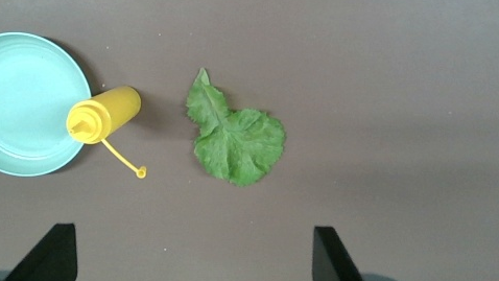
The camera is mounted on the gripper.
Aligning the claw with the yellow bottle located at (95, 117) in the gripper frame takes 12.0 centimetres left and 0.1 centimetres up.
From the hand's current position, the leaf located at (239, 144) is to the right.
In camera coordinates, the leaf located at (239, 144) has a depth of 55.8 centimetres.
